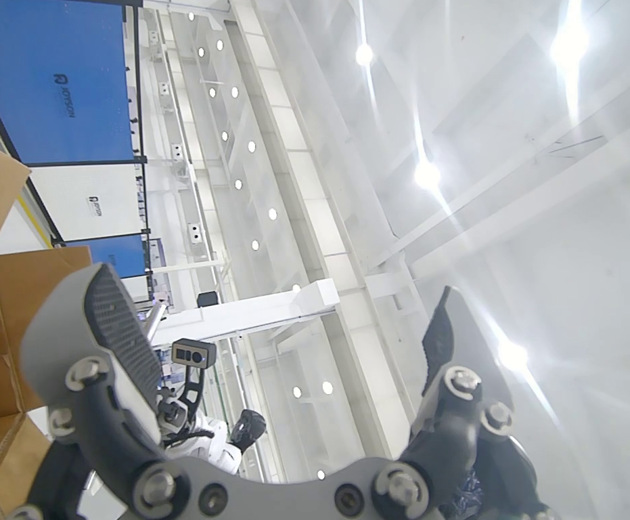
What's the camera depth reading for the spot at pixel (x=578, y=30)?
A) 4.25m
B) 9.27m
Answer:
A
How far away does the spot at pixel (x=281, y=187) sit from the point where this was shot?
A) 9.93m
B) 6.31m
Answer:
A
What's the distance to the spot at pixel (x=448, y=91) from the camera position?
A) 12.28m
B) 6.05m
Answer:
B
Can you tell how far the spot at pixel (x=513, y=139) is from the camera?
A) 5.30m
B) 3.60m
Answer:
A
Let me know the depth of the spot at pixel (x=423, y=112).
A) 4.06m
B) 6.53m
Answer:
B
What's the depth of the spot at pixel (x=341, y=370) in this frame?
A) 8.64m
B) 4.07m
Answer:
A
